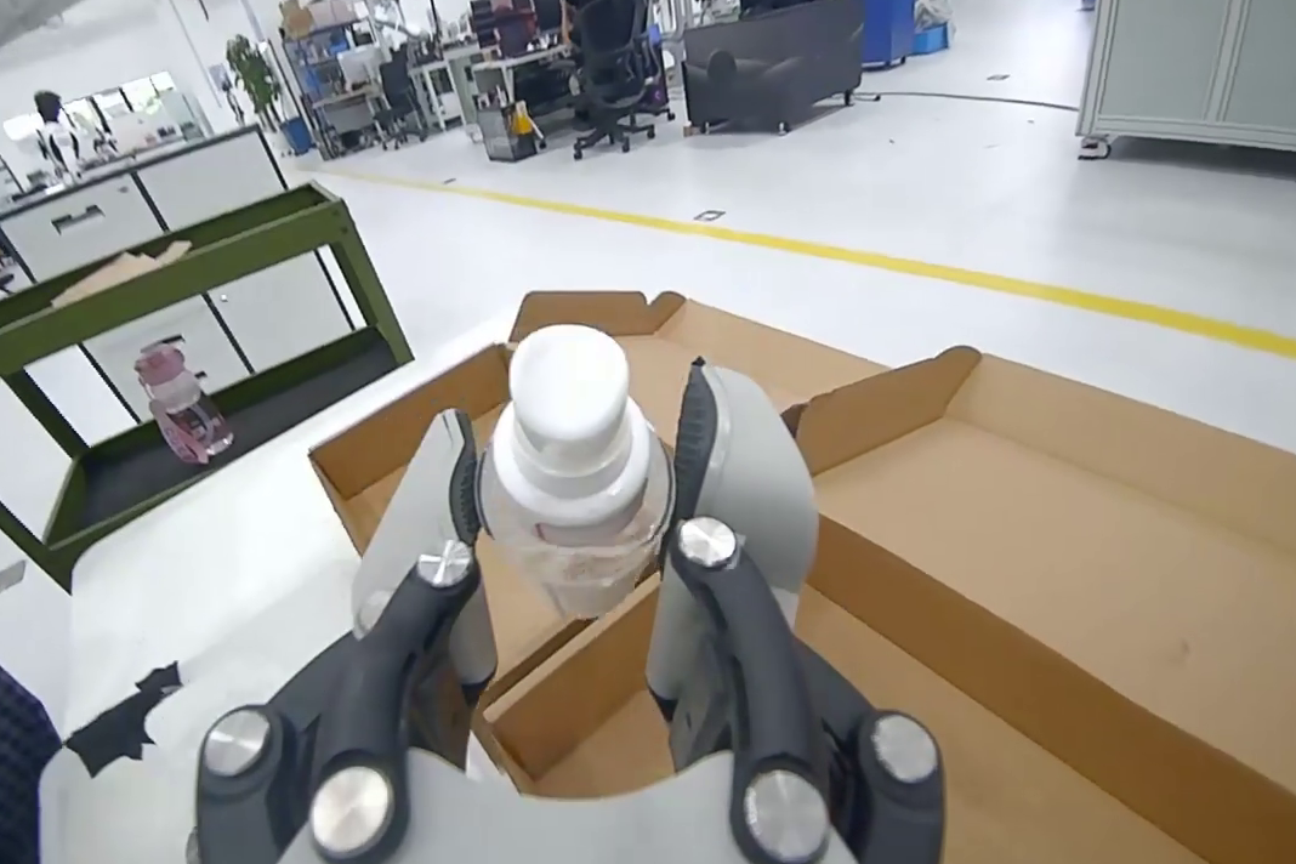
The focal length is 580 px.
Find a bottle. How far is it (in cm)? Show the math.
Pixel: (192, 422)
Opposite edges: (143, 349), (212, 455)
Size in the image = sqrt((212 - 143)**2 + (455 - 349)**2) = 126 px
Physical size ~ 21.7 cm
Depth = focal length * physical size / size in the image = 580 * 21.7 / 126 = 99.9 cm
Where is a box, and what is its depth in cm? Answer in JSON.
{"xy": [660, 333], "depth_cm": 68.5}
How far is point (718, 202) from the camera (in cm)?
267.7
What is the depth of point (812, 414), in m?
0.348
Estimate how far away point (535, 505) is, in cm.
9.5
